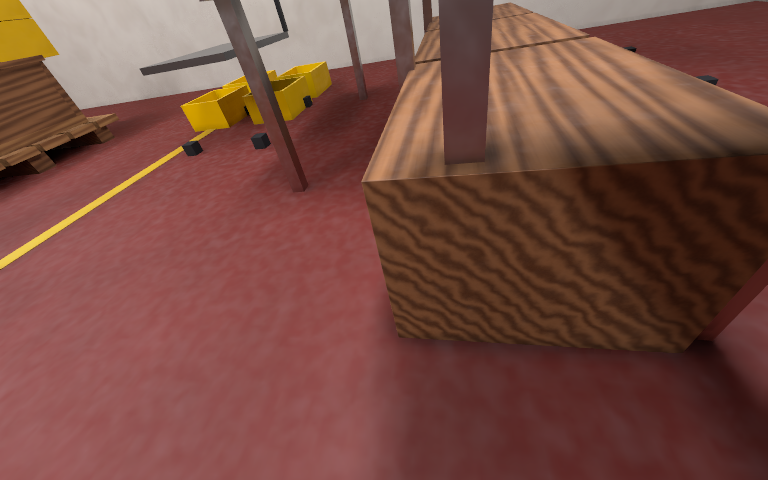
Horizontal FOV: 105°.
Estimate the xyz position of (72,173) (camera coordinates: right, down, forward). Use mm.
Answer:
(-2406, -514, 2301)

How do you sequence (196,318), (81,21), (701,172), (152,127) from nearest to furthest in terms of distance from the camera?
(701,172)
(196,318)
(152,127)
(81,21)

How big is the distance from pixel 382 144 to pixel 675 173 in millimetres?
435

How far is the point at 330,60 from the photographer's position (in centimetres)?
392.0

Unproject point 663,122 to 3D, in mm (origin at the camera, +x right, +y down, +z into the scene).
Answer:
(429, -180, 457)

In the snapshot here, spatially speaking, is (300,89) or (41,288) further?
(300,89)

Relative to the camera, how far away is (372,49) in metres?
3.76

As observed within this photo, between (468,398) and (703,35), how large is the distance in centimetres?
348.9

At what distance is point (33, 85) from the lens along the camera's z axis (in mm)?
2480

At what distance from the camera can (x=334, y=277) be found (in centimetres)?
96.0

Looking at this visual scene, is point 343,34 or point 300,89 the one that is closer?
point 300,89

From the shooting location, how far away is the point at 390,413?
24.58 inches

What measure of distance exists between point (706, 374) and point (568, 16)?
4.05m

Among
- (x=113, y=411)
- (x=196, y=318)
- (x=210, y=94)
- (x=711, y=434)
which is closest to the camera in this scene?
(x=711, y=434)

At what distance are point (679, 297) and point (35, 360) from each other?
1.64 meters

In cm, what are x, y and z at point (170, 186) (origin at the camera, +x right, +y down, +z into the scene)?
(-127.1, -31.9, 177.4)

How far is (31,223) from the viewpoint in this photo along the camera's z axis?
5.558ft

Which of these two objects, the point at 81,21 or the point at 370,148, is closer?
the point at 370,148

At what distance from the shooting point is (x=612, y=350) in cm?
64.8

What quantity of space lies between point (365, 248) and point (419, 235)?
0.54 m

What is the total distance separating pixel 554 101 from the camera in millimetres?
595

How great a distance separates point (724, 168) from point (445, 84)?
1.199 feet

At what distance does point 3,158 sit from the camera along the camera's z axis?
223.1cm
